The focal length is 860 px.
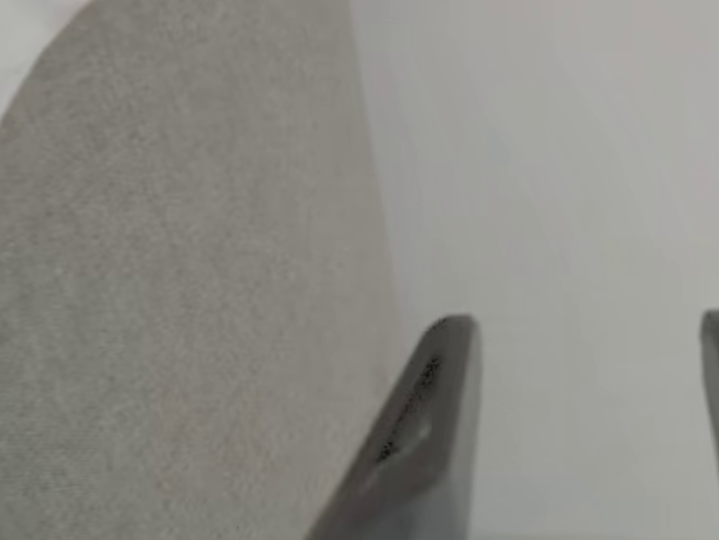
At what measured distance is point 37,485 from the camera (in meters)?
0.209

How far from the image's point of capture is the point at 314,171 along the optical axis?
1.105 feet

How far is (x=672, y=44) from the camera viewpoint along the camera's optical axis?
51.0 centimetres

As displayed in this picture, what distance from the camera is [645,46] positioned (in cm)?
51.9

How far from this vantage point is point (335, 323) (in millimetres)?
362

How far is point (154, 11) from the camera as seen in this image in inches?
9.29

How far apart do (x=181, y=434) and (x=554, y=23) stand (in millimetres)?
382

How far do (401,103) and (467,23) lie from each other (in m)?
0.081

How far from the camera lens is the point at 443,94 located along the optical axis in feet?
1.970

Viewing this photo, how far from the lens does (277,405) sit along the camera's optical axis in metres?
0.310

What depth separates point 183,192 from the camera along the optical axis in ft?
0.824

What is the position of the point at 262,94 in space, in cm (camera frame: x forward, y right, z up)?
(29.3, -3.0, 5.7)

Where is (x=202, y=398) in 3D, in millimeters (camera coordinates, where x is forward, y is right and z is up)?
(266, -42, -36)

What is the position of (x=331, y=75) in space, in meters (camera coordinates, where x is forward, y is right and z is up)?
(0.354, -0.011, 0.078)
